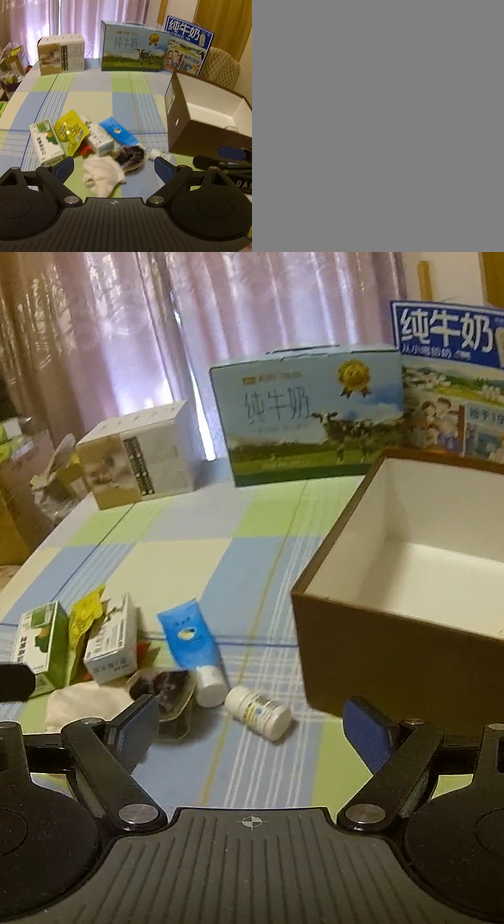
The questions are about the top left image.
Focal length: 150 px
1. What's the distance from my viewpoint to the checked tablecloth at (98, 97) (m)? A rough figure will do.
That's 0.45 m.
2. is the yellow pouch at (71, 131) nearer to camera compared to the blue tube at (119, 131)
yes
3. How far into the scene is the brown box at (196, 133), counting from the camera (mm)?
293 mm.
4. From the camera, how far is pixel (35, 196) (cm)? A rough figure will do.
Roughly 5 cm.
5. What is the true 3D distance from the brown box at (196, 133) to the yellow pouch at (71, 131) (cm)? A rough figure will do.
Just about 28 cm.
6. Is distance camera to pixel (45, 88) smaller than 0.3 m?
no
